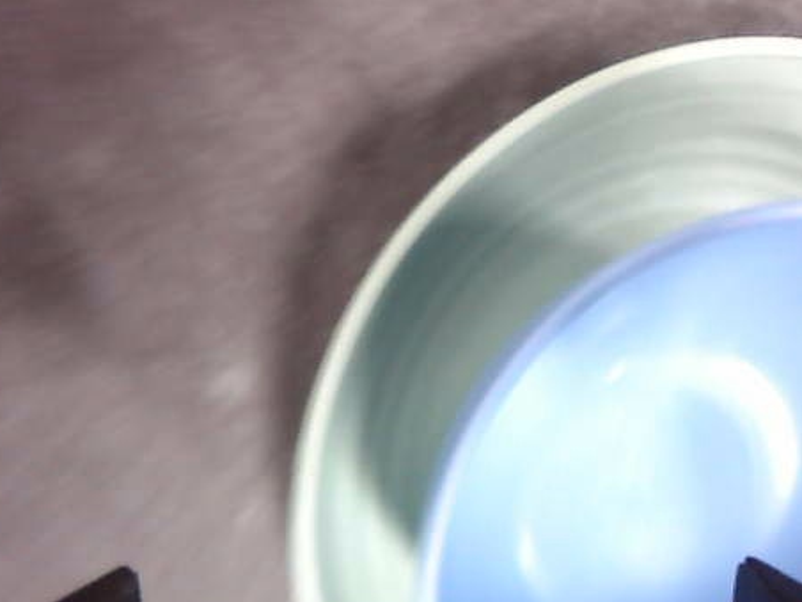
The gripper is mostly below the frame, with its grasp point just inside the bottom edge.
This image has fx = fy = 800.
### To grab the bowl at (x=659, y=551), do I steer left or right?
right

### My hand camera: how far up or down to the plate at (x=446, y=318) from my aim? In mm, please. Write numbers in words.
up by twenty-two millimetres

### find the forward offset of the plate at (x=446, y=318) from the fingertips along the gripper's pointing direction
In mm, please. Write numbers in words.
seventy-three millimetres

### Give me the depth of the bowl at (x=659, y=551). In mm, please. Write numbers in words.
one hundred ninety-eight millimetres

